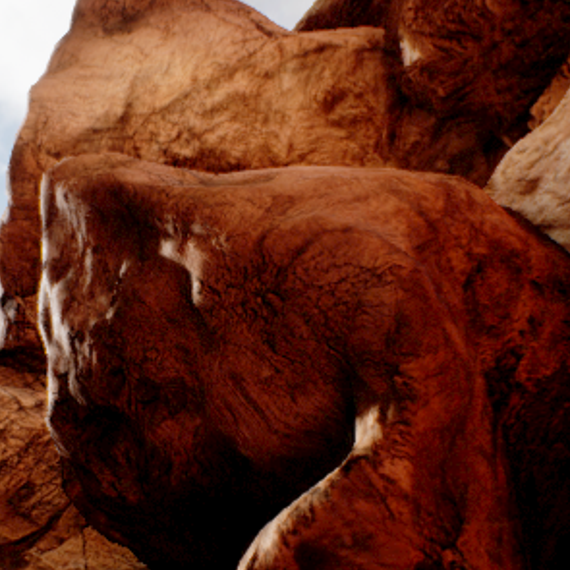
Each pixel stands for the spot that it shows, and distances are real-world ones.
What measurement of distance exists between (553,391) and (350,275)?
18.0 feet

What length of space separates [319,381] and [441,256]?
267 cm

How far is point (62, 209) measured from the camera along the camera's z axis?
34.6 ft

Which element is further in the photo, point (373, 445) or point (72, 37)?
point (72, 37)

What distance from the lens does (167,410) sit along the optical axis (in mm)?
9440

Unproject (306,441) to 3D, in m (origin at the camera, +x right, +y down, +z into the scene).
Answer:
(0.24, 2.07, 8.10)

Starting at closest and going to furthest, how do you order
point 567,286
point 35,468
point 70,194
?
point 70,194 < point 567,286 < point 35,468

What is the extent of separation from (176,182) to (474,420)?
19.1 feet

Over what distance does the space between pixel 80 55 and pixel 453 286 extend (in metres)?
21.3

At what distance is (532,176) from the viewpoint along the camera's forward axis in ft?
46.4

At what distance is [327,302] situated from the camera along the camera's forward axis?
301 inches

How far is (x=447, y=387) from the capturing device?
24.4 ft

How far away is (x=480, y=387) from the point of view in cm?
907

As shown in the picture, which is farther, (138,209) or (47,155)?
(47,155)

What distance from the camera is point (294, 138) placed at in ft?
76.3

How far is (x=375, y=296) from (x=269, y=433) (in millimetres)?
2356

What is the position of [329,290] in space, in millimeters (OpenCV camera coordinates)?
(479, 96, 7636)

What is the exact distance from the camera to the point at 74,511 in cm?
1608

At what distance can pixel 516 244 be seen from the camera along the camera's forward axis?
11.0m

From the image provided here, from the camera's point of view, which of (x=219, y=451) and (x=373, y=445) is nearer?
(x=373, y=445)

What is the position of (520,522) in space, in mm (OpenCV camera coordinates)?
(3484, 3634, 9746)

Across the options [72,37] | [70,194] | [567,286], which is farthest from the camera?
[72,37]

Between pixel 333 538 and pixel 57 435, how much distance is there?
6866mm
